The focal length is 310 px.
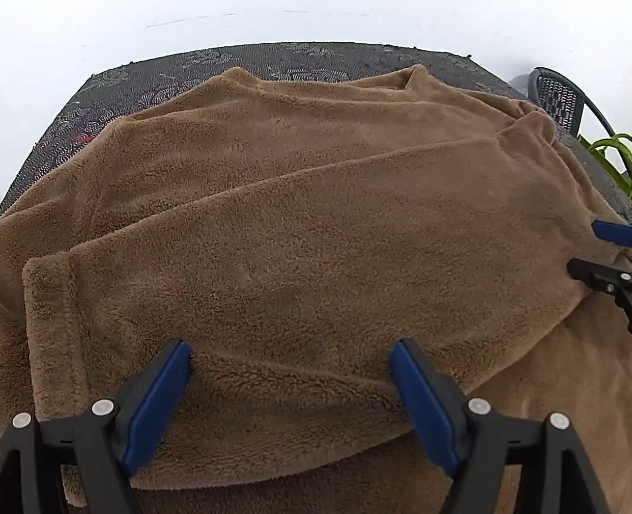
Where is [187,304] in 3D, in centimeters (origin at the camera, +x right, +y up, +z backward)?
(-5.2, -1.9, -11.8)

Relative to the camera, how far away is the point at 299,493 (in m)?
0.09

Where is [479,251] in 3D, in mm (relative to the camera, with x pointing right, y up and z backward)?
(87, 3, -152)

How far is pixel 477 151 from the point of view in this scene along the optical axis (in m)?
0.21

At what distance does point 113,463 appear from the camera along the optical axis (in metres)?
0.05

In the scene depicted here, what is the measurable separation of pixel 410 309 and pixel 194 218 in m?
0.11

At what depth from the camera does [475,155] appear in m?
0.21

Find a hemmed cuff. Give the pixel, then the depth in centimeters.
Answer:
[47,299], 10.0 centimeters

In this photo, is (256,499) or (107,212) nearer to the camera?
(256,499)

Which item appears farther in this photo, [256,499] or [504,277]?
[504,277]

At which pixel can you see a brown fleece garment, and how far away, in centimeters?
[296, 238], 14.5 centimeters

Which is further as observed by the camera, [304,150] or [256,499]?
[304,150]

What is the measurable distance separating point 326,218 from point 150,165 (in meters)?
0.12

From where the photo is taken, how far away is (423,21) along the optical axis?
0.45 m

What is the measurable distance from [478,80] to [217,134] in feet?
1.50

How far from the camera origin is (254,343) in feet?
0.37

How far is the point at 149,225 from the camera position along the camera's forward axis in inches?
5.37

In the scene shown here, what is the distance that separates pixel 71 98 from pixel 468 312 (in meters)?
0.51

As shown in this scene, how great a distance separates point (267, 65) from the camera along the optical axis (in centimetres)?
35.0
